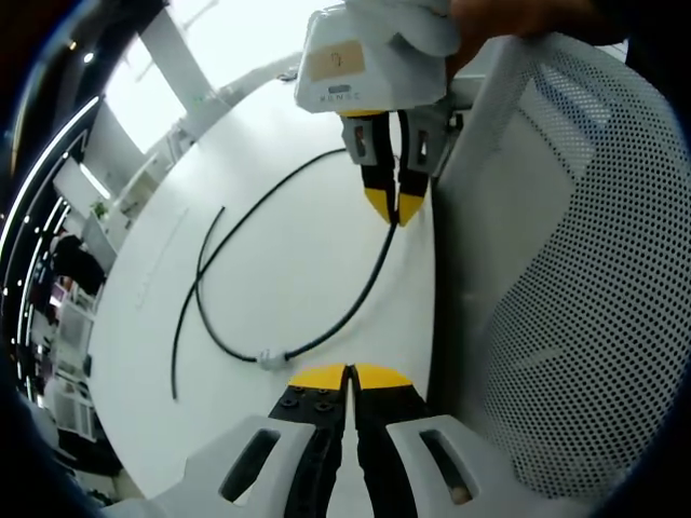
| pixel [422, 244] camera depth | 23.8 centimetres |
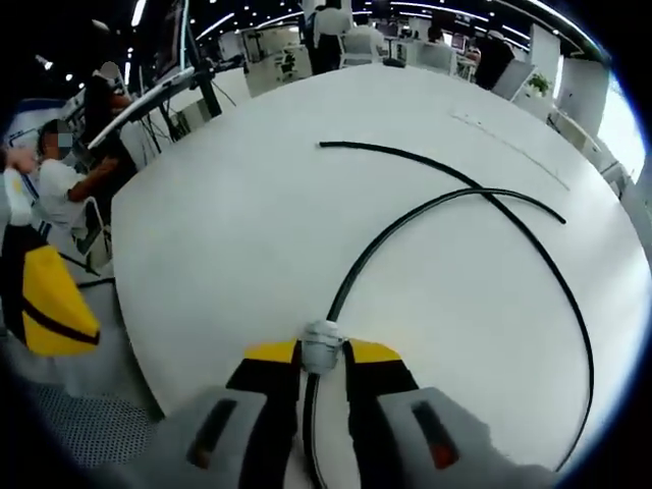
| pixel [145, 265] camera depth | 17.3 centimetres |
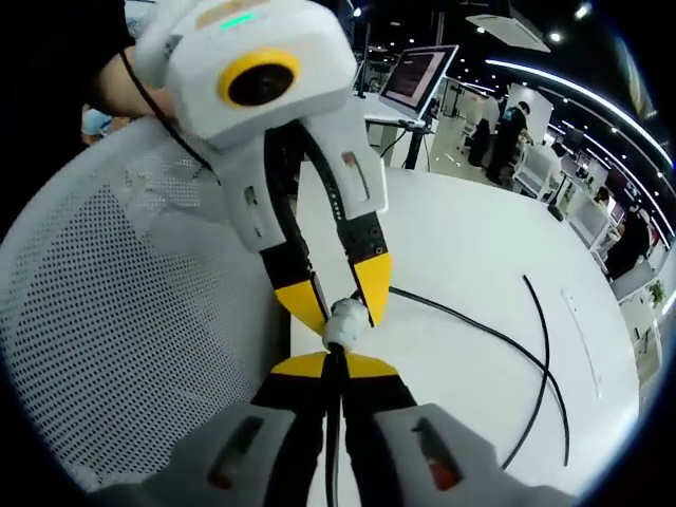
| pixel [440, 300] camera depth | 27.8 centimetres |
